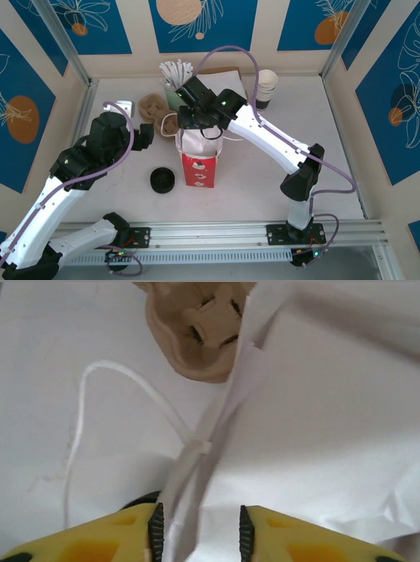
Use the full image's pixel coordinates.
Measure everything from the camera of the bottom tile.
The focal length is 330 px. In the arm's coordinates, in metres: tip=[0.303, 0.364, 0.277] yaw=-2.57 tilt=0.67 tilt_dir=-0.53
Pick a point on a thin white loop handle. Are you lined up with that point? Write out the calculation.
Thin white loop handle: at (78, 420)
Going straight down, the gripper lands at: (286, 465)
Gap right in the image: about -0.263 m
Gap up in the image: about 0.051 m
Image right, in the arm's axes = (cos(yaw), sin(yaw)) = (cos(-2.57), sin(-2.57)) = (-0.841, -0.541)
Image up, in the arm's axes = (-sin(yaw), cos(yaw)) = (0.541, -0.841)
Move = gap right * image right + gap up * image up = -0.263 * (-0.841, -0.541) + 0.051 * (0.541, -0.841) = (0.249, 0.099) m
Target = tip + move = (0.303, 0.364) + (0.249, 0.099) = (0.552, 0.463) m
Length of the move = sqrt(0.249^2 + 0.099^2) = 0.268 m
Lined up (within 0.02 m)? 0.268 >= 0.02, so no
